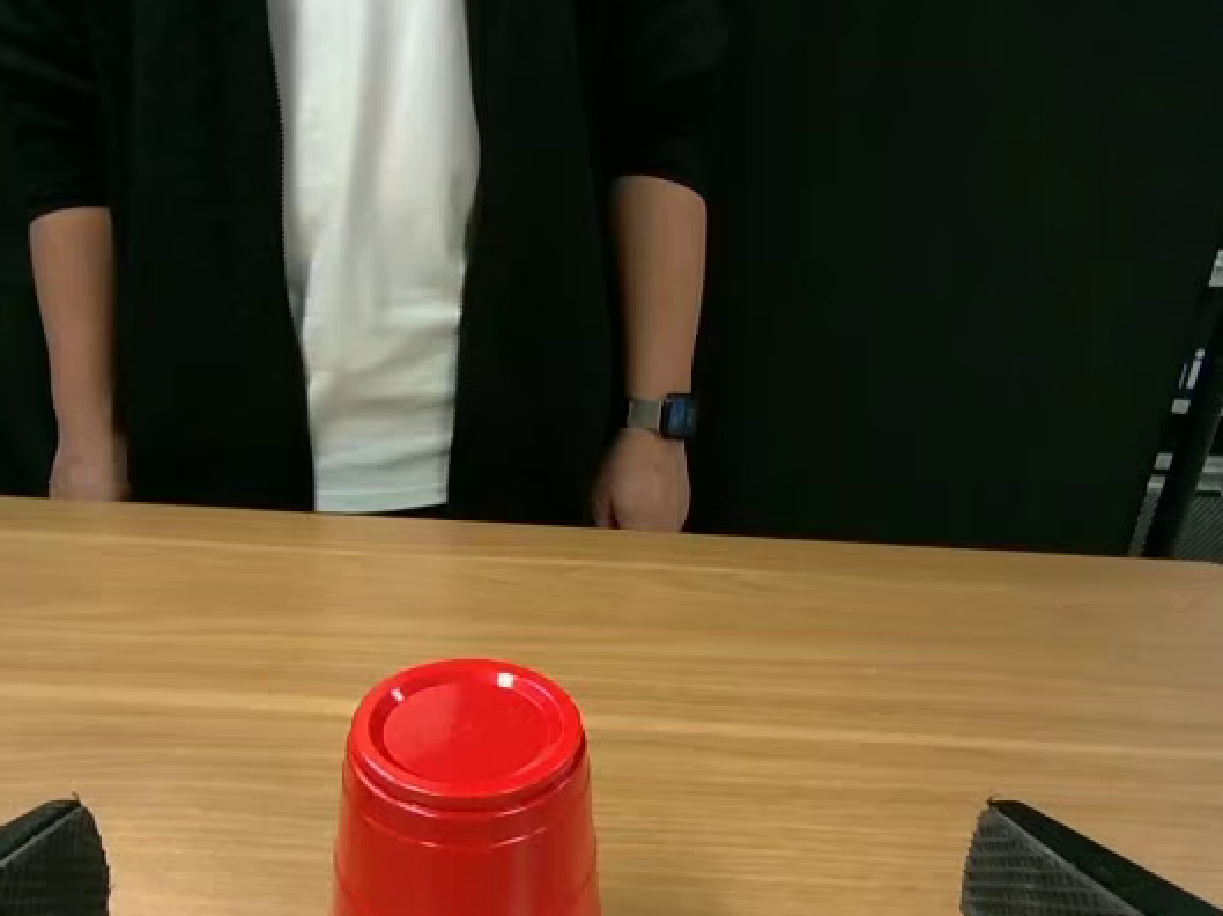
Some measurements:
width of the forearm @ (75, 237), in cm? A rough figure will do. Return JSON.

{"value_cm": 5}

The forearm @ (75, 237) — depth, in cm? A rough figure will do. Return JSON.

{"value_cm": 67}

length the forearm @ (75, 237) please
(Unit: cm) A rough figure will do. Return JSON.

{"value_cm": 17}

